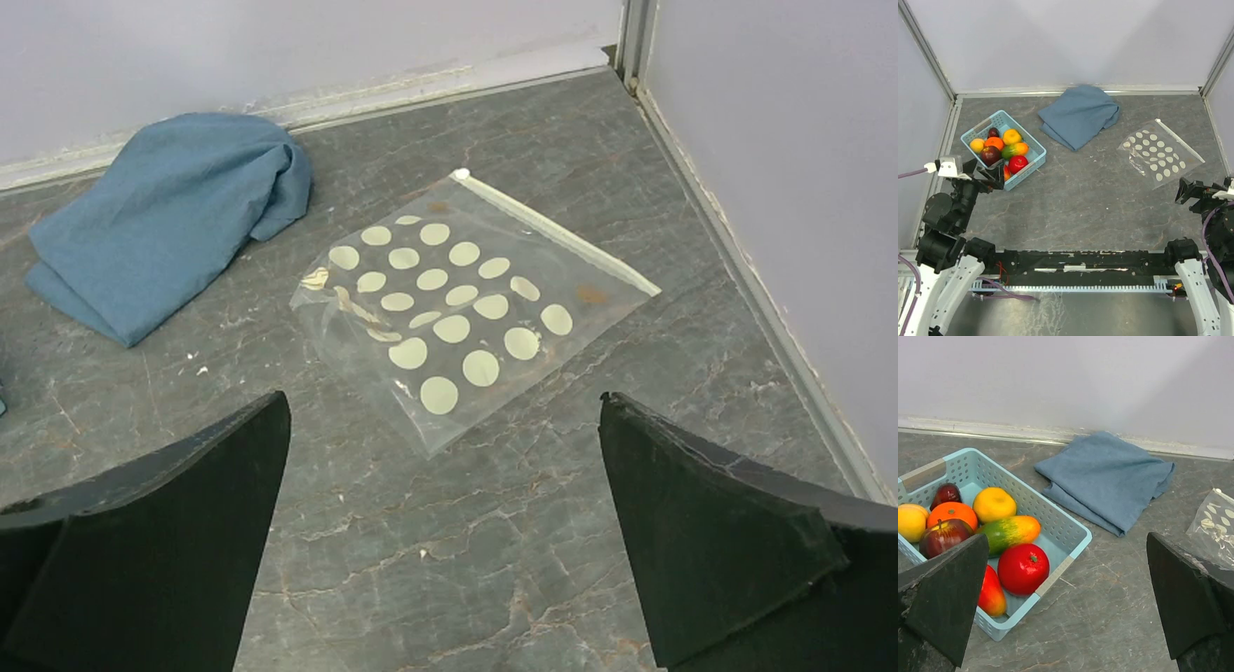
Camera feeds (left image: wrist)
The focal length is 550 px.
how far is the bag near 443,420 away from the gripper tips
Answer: Roughly 0.304 m.
